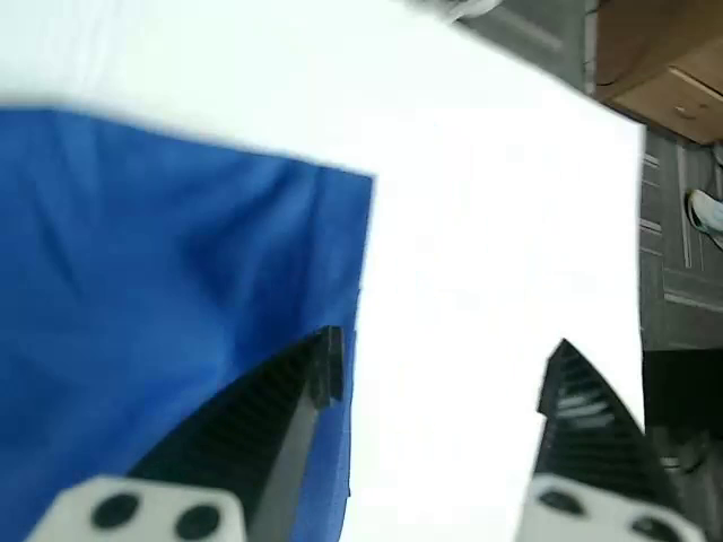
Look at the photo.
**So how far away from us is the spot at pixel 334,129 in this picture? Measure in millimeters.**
282 millimeters or so.

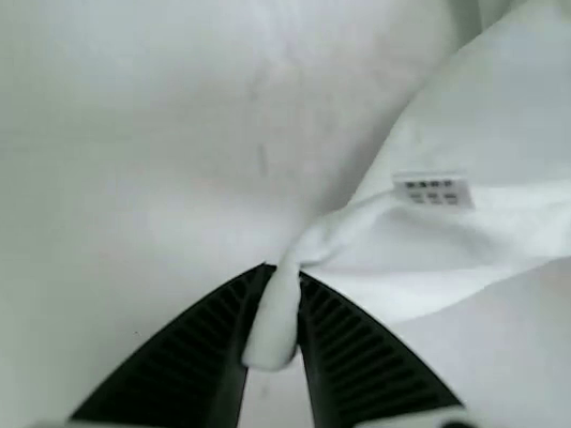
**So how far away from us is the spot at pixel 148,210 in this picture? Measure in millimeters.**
253 millimeters or so.

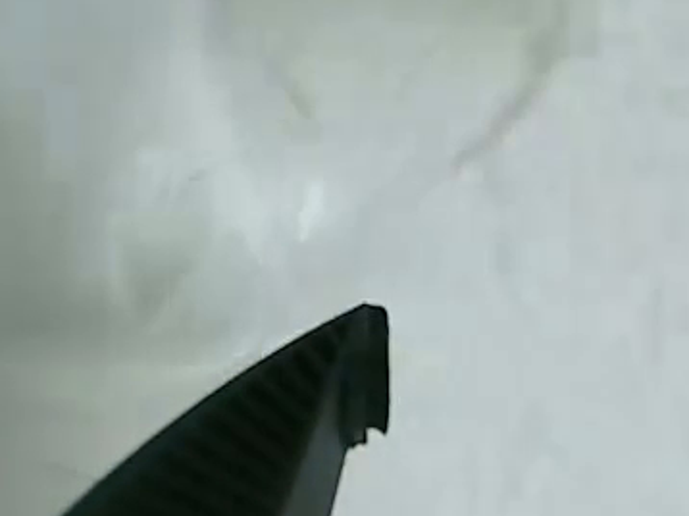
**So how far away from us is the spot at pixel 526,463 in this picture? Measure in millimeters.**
204 millimeters or so.

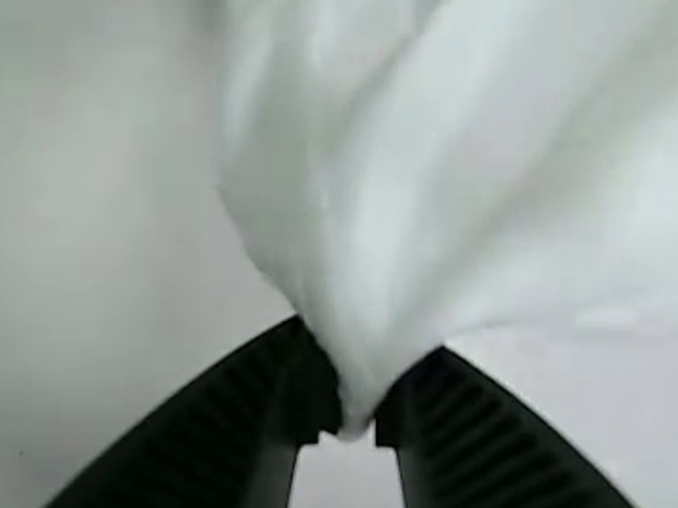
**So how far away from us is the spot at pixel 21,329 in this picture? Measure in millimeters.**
254 millimeters or so.

